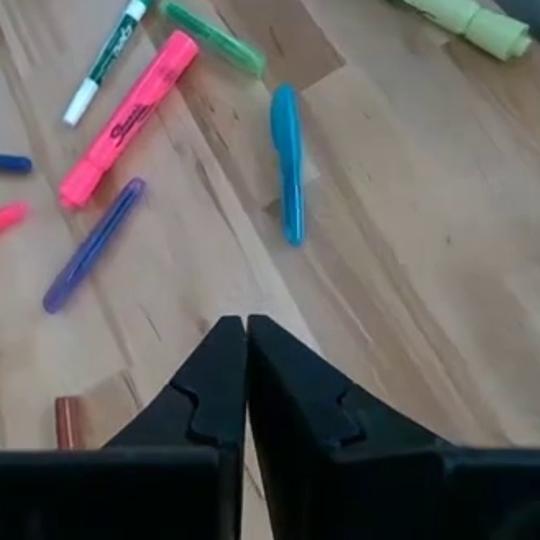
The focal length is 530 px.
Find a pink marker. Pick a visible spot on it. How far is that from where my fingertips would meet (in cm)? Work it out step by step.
Where the fingertips would meet: at (251, 336), depth ~ 10.9 cm
Pink marker: at (179, 50), depth ~ 30.8 cm
Ahead = object depth - fingertip depth = 30.8 - 10.9 = 19.9 cm
Right of the fingertips ~ -2.2 cm
Down from the fingertips ~ -13.2 cm
Total distance = sqrt(ahead**2 + right**2 + down**2) = sqrt(19.9**2 + (-2.2)**2 + (-13.2)**2) = 24.0 cm
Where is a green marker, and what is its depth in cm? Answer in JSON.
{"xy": [77, 107], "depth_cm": 32.6}
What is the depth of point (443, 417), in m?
0.233
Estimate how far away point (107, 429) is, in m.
0.273
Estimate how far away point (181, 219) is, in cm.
29.4
